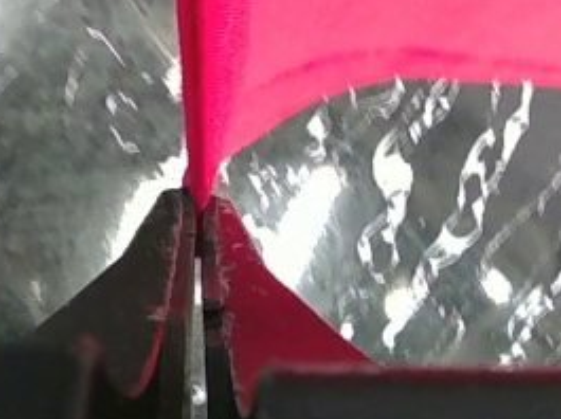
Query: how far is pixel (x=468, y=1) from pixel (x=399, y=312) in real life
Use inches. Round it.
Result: 7
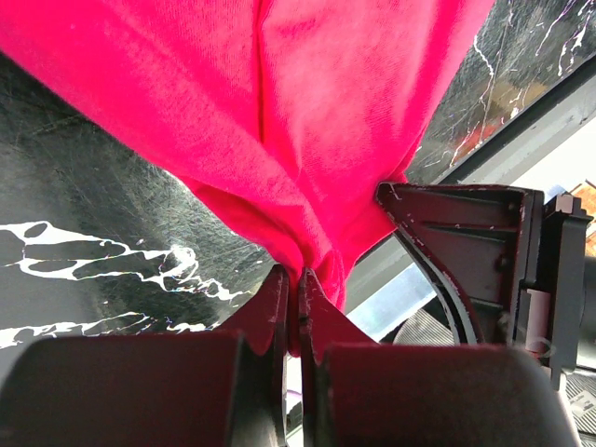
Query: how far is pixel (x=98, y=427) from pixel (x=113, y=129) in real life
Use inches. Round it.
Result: 4
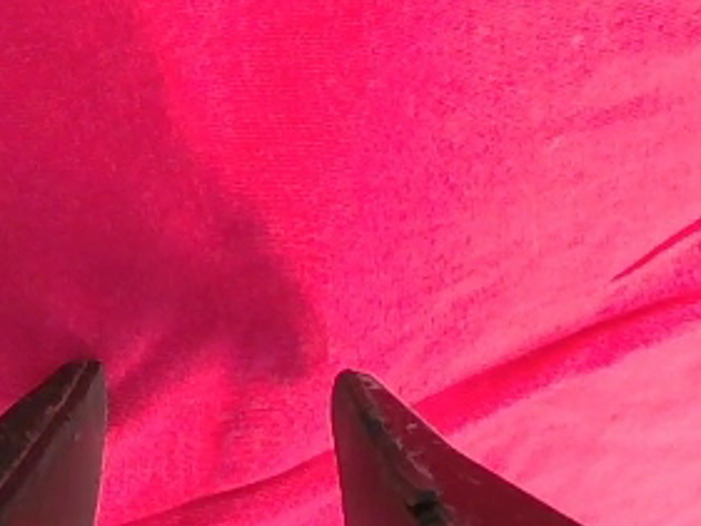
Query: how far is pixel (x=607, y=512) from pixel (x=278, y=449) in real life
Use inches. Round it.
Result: 4
